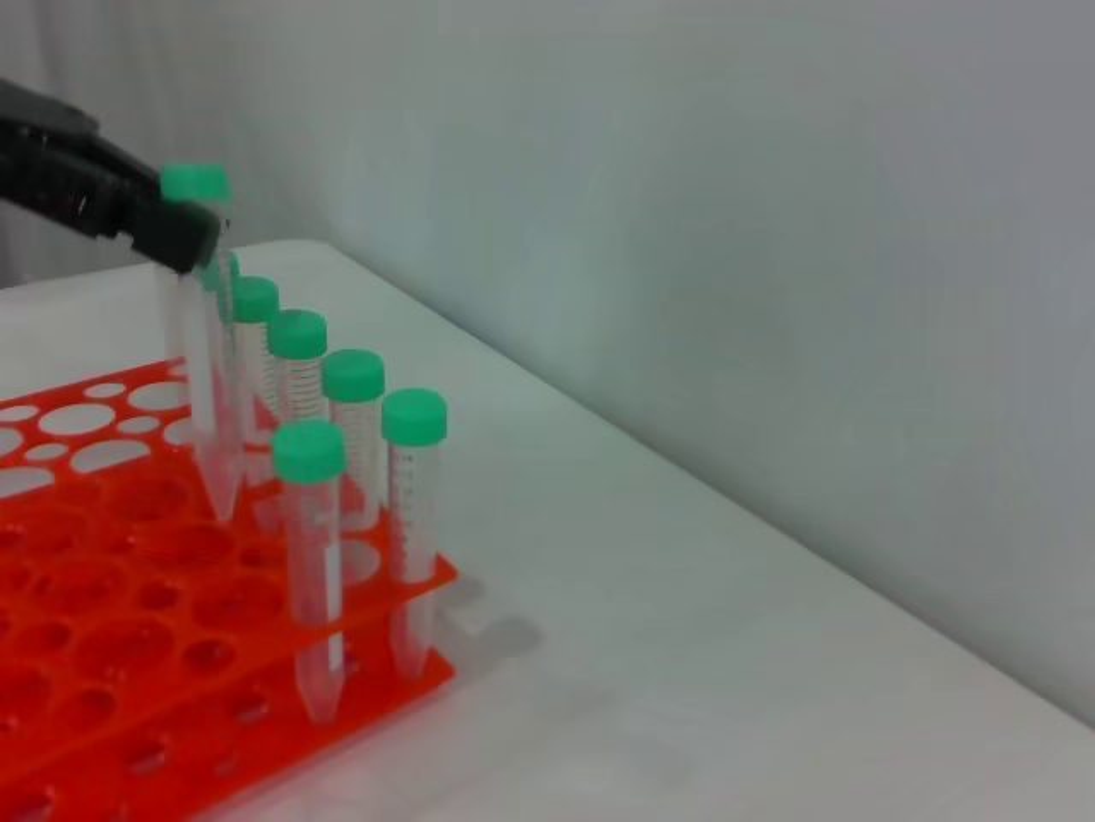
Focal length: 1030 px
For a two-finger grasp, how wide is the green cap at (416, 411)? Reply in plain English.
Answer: The real width of the green cap at (416, 411) is roughly 1.9 cm.
